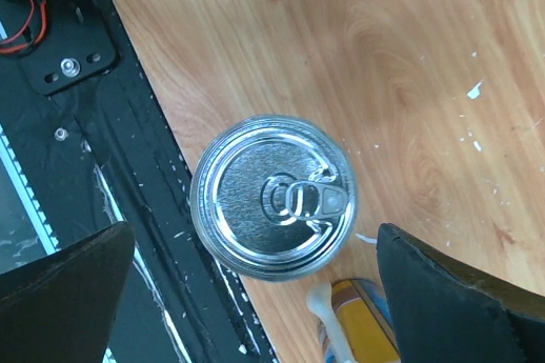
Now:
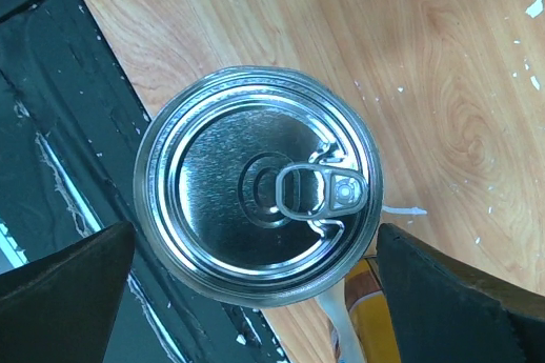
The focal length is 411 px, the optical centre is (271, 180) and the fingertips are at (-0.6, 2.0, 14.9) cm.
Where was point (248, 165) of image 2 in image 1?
[268, 180]
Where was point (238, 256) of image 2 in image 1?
[257, 244]
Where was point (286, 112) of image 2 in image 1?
[295, 146]
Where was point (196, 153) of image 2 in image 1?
[233, 170]
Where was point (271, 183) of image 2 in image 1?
[283, 193]
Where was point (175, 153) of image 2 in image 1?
[219, 169]
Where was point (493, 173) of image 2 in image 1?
[449, 213]
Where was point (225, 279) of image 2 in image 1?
[247, 260]
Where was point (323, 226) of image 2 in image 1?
[317, 225]
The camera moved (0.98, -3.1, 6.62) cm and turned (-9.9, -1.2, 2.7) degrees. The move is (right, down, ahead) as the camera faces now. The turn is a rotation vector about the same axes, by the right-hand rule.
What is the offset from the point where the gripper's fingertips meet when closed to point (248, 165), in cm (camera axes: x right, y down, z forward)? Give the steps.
Match in image 1: (268, 180)
Lens distortion: small
With the camera's turn undone = (268, 180) rotated by (9.9, 1.2, -2.7) degrees = (275, 108)
Disparity in y = 108 - 165 = -57 px
Pixels from centre = 108 - 180 = -72 px
Depth = (focal length · move down - pixels from centre · move ahead) / disparity = (411 · (-3.1) - (-72) · 6.62) / (-57) = (-1274.1 - (-476.64)) / (-57) = -797.46 / (-57) = 14.0 cm
Right of the camera = (x - centre x) · depth / focal length = (248 - 271) · 14.0 / 411 = -0.8 cm
Down from the camera = (y - centre y) · depth / focal length = (165 - 180) · 14.0 / 411 = -0.5 cm
Offset = (right, down, depth) - fingertips = (-0.8, -0.5, 14.0) - (-0.6, 2.0, 14.9) = (-0.2, -2.5, -0.9) cm
Between the fingers? no
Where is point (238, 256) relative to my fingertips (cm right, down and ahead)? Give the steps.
Match in image 1: (257, 244)
Lens distortion: small
With the camera's turn undone = (257, 244) rotated by (9.9, 1.2, -2.7) degrees = (267, 173)
Disparity in y = 173 - 256 = -83 px
Pixels from centre = 173 - 180 = -7 px
Depth = (focal length · move down - pixels from centre · move ahead) / disparity = (411 · (-3.1) - (-7) · 6.62) / (-83) = (-1274.1 - (-46.34)) / (-83) = -1227.76 / (-83) = 14.8 cm
Right of the camera = (x - centre x) · depth / focal length = (238 - 271) · 14.8 / 411 = -1.2 cm
Down from the camera = (y - centre y) · depth / focal length = (256 - 180) · 14.8 / 411 = 2.7 cm
Offset = (right, down, depth) - fingertips = (-1.2, 2.7, 14.8) - (-0.6, 2.0, 14.9) = (-0.6, 0.7, -0.1) cm
Between the fingers? yes
